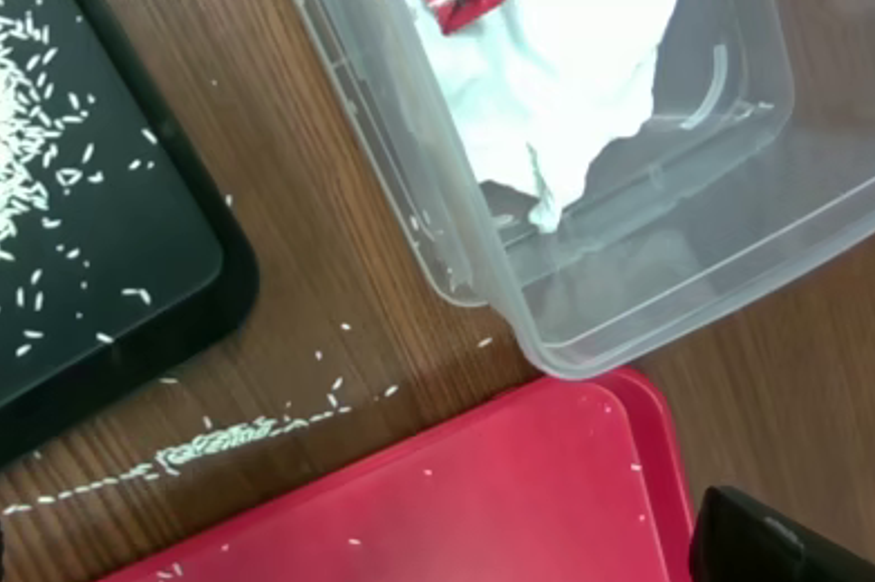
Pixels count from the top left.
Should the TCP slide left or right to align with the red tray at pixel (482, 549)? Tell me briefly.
Right, I think.
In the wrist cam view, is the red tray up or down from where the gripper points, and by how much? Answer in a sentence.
I'd say 20.7 cm down.
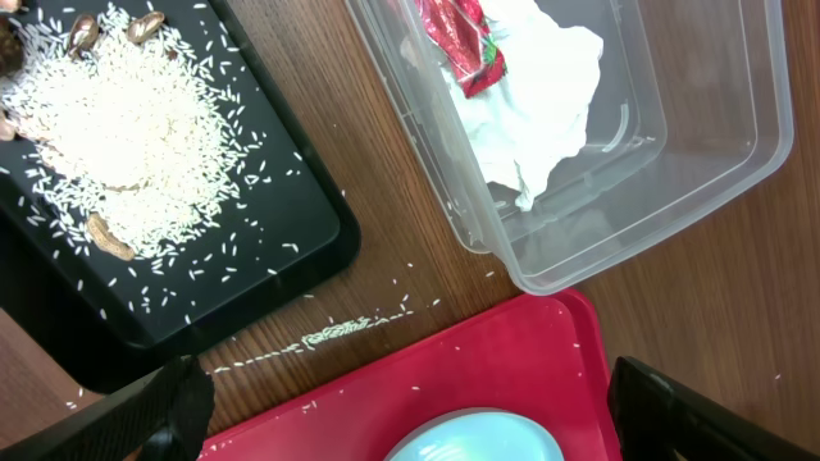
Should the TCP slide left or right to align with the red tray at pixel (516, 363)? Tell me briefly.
Right, I think.
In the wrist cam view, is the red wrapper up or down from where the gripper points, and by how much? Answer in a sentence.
I'd say 7.7 cm up.
